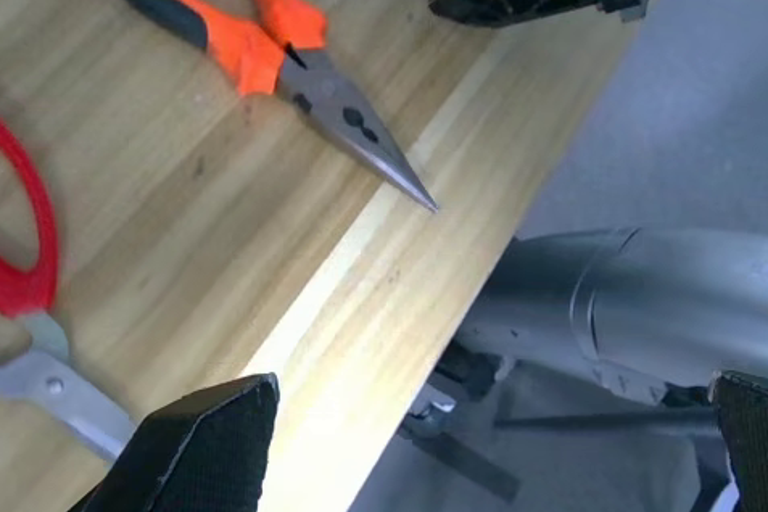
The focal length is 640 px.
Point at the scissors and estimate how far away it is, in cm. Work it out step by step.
Position in the image: (271, 58)
Edge pixels: (250, 92), (317, 9)
Size in pixels = √((317 − 250)² + (92 − 9)²) = 107 px
Physical size ≈ 3.9 cm
Depth = focal length × physical size ÷ size in pixels = 640 × 3.9 ÷ 107 = 23.3 cm
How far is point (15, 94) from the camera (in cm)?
20.2
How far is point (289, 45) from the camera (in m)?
0.22
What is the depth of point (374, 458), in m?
0.23
